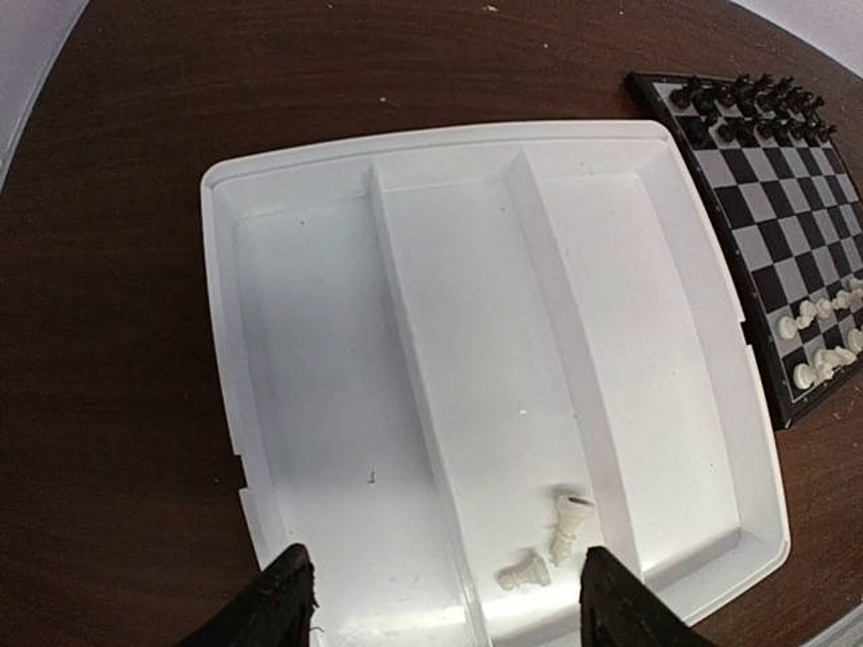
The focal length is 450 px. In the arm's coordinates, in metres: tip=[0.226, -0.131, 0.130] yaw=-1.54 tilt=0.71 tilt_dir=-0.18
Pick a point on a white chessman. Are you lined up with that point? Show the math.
White chessman: at (531, 572)
Going straight down, the gripper lands at: (405, 511)
Gap right in the picture ≈ 0.064 m
Gap up in the picture ≈ -0.033 m
Picture right, in the arm's axes = (cos(yaw), sin(yaw)) = (cos(-1.54), sin(-1.54)) = (0.031, -1.000)
Picture up, in the arm's axes = (-sin(yaw), cos(yaw)) = (1.000, 0.031)
Move = gap right × picture right + gap up × picture up = 0.064 × (0.031, -1.000) + (-0.033) × (1.000, 0.031) = (-0.031, -0.065) m
Goal = tip + move = (0.226, -0.131) + (-0.031, -0.065) = (0.195, -0.196) m
Distance to move = √((-0.031)² + (-0.065)²) = 0.072 m
Lined up (within 0.02 m)? 0.072 ≥ 0.02, so no
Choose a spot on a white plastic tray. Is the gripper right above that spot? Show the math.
White plastic tray: at (478, 322)
Going straight down, the gripper lands at: (405, 511)
Gap right in the picture ≈ 0.035 m
Gap up in the picture ≈ 0.095 m
Picture right, in the arm's axes = (cos(yaw), sin(yaw)) = (cos(-1.54), sin(-1.54)) = (0.031, -1.000)
Picture up, in the arm's axes = (-sin(yaw), cos(yaw)) = (1.000, 0.031)
Move = gap right × picture right + gap up × picture up = 0.035 × (0.031, -1.000) + 0.095 × (1.000, 0.031) = (0.096, -0.032) m
Goal = tip + move = (0.226, -0.131) + (0.096, -0.032) = (0.322, -0.163) m
Distance to move = √(0.096² + (-0.032)²) = 0.101 m
Lined up (within 0.02 m)? 0.101 ≥ 0.02, so no
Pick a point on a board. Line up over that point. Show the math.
Board: at (780, 196)
Going straight down, the gripper lands at: (405, 511)
Gap right in the picture ≈ 0.292 m
Gap up in the picture ≈ 0.215 m
Picture right, in the arm's axes = (cos(yaw), sin(yaw)) = (cos(-1.54), sin(-1.54)) = (0.031, -1.000)
Picture up, in the arm's axes = (-sin(yaw), cos(yaw)) = (1.000, 0.031)
Move = gap right × picture right + gap up × picture up = 0.292 × (0.031, -1.000) + 0.215 × (1.000, 0.031) = (0.224, -0.285) m
Goal = tip + move = (0.226, -0.131) + (0.224, -0.285) = (0.450, -0.416) m
Distance to move = √(0.224² + (-0.285)²) = 0.362 m
Already lined up (within 0.02 m)? 0.362 ≥ 0.02, so no
